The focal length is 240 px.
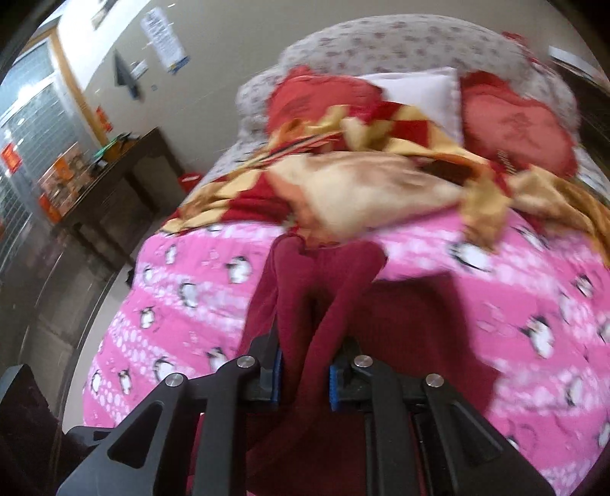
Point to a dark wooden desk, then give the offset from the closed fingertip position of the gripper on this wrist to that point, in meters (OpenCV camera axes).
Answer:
(114, 183), offset (-1.230, -0.506, 0.959)

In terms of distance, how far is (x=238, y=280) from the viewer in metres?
0.304

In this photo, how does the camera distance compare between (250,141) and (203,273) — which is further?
(250,141)

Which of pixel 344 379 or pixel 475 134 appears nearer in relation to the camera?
pixel 344 379

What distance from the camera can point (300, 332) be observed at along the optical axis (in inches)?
3.40

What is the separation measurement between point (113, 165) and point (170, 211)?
967 millimetres

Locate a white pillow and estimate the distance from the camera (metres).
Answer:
(416, 92), 0.459 metres

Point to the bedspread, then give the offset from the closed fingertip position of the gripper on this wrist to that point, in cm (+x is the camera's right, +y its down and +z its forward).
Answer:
(191, 298), offset (-18.5, 3.0, 21.3)

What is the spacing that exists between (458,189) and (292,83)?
62.2 cm

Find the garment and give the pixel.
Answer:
(305, 275)

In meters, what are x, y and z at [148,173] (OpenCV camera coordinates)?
(-1.416, -0.750, 1.675)

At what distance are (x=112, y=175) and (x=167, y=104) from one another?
0.590m

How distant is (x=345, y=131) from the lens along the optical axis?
36.9cm

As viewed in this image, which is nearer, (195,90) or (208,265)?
(208,265)

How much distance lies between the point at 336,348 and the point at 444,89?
2.298ft

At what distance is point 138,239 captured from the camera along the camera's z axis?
199.5 cm

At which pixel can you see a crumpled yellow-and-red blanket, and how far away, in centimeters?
(381, 183), 25.8 centimeters

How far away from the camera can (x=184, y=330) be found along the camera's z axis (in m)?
0.324

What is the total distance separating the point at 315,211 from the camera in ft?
0.888

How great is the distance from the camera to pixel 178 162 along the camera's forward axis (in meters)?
1.551

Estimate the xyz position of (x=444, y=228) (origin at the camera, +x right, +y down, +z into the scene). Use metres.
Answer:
(0.164, -0.033, 0.241)

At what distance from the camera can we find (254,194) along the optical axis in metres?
0.356
